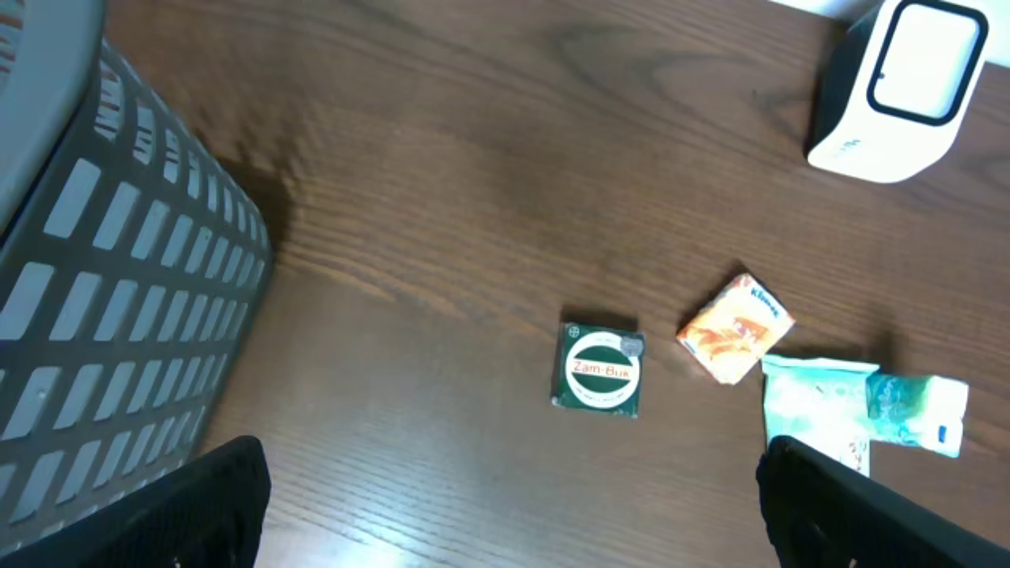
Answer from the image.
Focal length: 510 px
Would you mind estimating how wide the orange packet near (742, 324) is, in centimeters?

7.5

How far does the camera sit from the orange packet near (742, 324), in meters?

0.389

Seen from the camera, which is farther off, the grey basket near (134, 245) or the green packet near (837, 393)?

green packet

